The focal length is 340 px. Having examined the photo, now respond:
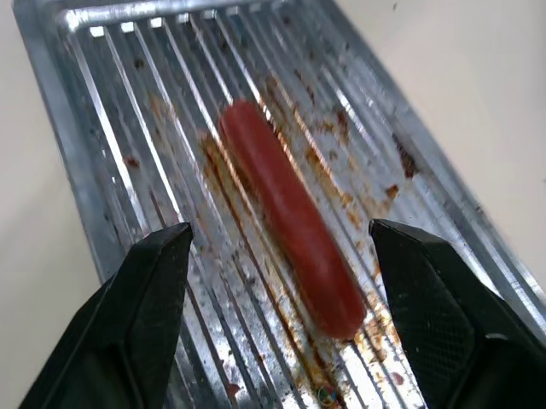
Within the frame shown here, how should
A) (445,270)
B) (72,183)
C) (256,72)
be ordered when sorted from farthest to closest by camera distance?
(256,72) → (72,183) → (445,270)

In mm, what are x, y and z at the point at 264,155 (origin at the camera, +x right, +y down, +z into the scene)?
(-1, -20, 136)

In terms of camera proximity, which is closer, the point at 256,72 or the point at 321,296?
the point at 321,296

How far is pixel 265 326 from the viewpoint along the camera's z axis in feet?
0.411

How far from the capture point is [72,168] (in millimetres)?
122

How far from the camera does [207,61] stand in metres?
0.157

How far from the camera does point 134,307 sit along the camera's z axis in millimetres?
61

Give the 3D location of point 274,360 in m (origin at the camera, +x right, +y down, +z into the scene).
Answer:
(0.002, 0.057, 0.122)

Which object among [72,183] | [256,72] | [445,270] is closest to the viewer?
[445,270]

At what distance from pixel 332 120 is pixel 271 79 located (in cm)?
3.5

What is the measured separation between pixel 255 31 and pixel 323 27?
3.7 centimetres

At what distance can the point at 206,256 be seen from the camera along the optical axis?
129mm

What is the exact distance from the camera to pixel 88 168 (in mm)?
124

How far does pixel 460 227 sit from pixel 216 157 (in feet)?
0.368

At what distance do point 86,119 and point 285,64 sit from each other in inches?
3.69

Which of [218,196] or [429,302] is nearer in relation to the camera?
[429,302]

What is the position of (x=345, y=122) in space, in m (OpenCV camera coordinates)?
(0.037, -0.039, 0.160)

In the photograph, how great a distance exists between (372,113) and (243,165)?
0.072 m

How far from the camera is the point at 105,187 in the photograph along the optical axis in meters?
0.123

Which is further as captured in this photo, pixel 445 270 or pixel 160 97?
pixel 160 97

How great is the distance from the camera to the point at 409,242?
77 millimetres

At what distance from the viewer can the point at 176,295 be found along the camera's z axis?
8.3 cm

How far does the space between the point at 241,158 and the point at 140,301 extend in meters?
0.087
